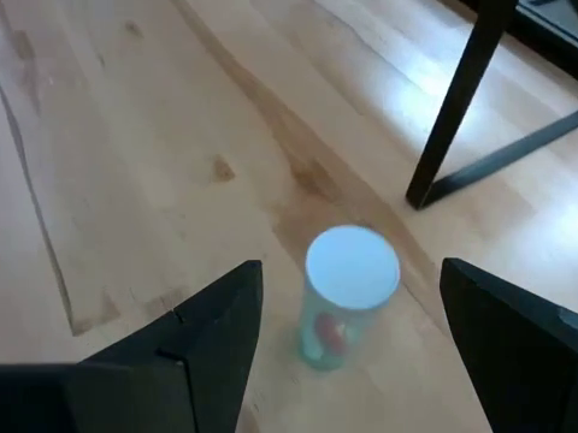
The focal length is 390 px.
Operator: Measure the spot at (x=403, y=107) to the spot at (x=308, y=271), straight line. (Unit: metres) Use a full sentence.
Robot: A string stretched from the spot at (x=403, y=107) to the spot at (x=308, y=271) would measure 0.18 metres.
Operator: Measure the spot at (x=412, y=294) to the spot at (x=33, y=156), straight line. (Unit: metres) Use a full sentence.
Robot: A string stretched from the spot at (x=412, y=294) to the spot at (x=33, y=156) would measure 0.19 metres.
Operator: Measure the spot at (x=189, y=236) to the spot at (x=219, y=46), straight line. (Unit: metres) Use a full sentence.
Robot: A string stretched from the spot at (x=189, y=236) to the spot at (x=219, y=46) would measure 0.16 metres.
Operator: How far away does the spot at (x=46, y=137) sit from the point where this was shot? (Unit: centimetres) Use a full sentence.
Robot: From the viewpoint of this photo, the spot at (x=46, y=137) is 21 centimetres away.
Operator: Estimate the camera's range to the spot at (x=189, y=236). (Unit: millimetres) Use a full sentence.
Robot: The camera is separated from the spot at (x=189, y=236) by 179 millimetres.
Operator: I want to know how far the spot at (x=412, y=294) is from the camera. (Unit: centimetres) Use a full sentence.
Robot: The estimated depth of the spot at (x=412, y=294) from the camera is 17 centimetres.
